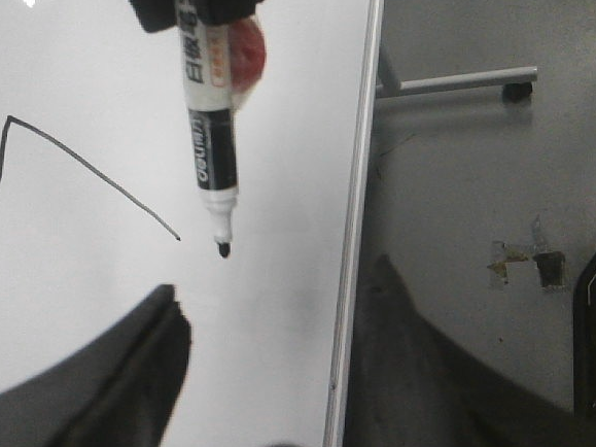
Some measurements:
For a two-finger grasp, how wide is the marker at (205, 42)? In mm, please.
Roughly 14 millimetres.

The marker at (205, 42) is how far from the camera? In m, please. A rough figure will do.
Roughly 0.16 metres.

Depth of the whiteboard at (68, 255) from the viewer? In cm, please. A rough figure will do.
Roughly 33 centimetres.

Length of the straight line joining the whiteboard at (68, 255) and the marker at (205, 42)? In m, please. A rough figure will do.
Roughly 0.22 metres.

